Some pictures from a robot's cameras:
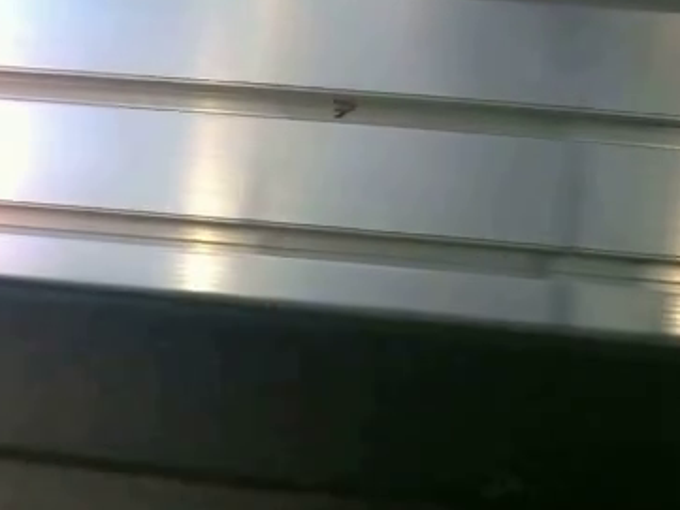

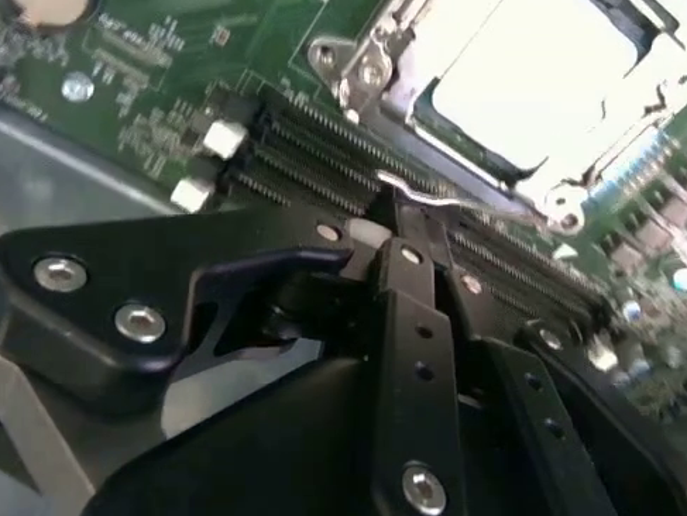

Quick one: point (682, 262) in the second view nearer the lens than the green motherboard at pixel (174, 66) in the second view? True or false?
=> False
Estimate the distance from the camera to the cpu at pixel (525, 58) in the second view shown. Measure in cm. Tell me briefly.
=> Roughly 14.2 cm.
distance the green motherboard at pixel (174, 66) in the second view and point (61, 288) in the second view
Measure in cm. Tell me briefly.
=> It's about 10.0 cm.
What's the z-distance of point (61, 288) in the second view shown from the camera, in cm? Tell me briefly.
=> It's about 7.3 cm away.
